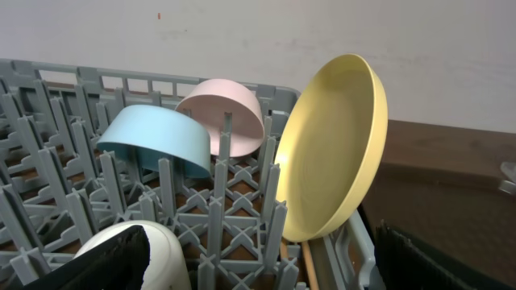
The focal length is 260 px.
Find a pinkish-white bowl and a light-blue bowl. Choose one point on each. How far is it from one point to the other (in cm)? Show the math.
Pinkish-white bowl: at (219, 97), depth ≈ 30.4 cm
Light-blue bowl: at (149, 129), depth ≈ 23.9 cm
Gap in the image plane ≈ 6.8 cm
Depth gap = 30.4 - 23.9 = 6.5 cm
Total distance = √(gap in the image plane² + depth gap²) = √(6.8² + 6.5²) = 9.4 cm
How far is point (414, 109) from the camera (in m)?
0.625
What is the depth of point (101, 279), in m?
0.073
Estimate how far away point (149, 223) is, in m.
0.160
